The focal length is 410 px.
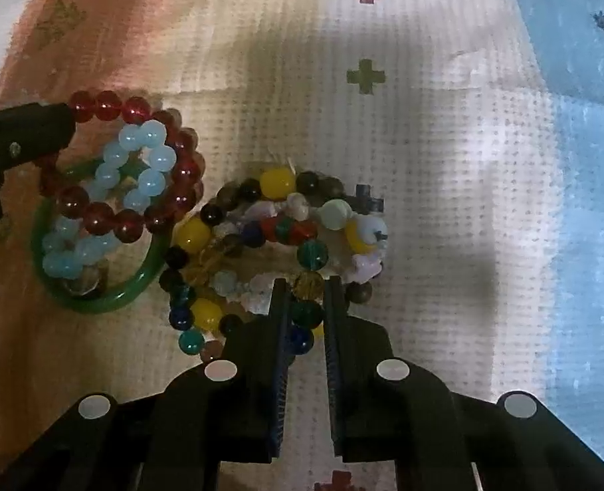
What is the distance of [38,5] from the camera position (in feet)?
0.661

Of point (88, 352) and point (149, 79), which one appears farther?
point (149, 79)

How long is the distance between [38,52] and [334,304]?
231 mm

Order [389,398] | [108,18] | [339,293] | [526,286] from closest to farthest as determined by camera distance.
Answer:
[389,398], [339,293], [526,286], [108,18]

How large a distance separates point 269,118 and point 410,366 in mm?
123

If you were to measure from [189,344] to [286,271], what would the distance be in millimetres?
46

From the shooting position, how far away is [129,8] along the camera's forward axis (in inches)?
7.58

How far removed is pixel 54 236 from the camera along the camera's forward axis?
16.5cm

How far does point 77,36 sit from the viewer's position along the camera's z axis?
19.3cm

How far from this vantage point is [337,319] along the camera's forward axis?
0.338ft

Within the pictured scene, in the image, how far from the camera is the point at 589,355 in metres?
0.134

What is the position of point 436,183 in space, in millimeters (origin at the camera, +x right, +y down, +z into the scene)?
(53, -24, 154)

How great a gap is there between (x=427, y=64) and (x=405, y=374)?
0.456 ft

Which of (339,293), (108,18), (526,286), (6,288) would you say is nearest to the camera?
(339,293)

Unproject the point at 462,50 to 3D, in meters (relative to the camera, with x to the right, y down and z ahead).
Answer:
(0.074, -0.088, 0.162)

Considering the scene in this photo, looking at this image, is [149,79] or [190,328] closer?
[190,328]

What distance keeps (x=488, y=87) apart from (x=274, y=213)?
0.354ft

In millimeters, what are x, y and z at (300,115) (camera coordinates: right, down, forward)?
(-1, -55, 167)

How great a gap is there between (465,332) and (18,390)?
201 mm

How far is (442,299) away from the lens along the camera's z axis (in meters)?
0.146

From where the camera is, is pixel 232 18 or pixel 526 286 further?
pixel 232 18

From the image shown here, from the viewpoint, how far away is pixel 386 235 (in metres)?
0.146

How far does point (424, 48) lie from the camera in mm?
164
